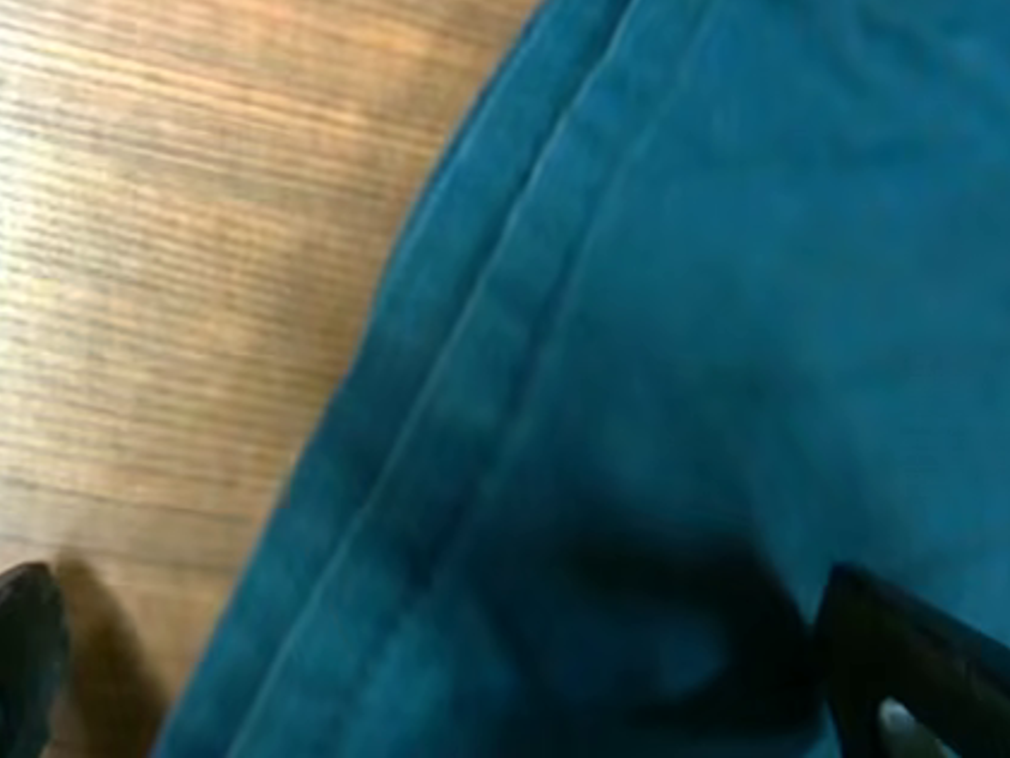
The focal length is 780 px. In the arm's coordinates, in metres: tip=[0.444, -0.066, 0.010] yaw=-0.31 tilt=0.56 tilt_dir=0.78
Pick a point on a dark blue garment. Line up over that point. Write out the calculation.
Dark blue garment: pixel (792, 325)
Going straight down, the gripper lands at: (409, 570)
Error right in the image ~ 0.058 m
Error up in the image ~ 0.035 m
Image right, in the arm's axes = (cos(yaw), sin(yaw)) = (cos(-0.31), sin(-0.31)) = (0.952, -0.305)
Image up, in the arm's axes = (-sin(yaw), cos(yaw)) = (0.305, 0.952)
Move = error right * image right + error up * image up = 0.058 * (0.952, -0.305) + 0.035 * (0.305, 0.952) = (0.066, 0.016) m
New position = tip + move = (0.444, -0.066) + (0.066, 0.016) = (0.510, -0.050) m
Distance to move = sqrt(0.066**2 + 0.016**2) = 0.068 m
Lined up before the move (within 0.02 m)? 0.068 >= 0.02, so no
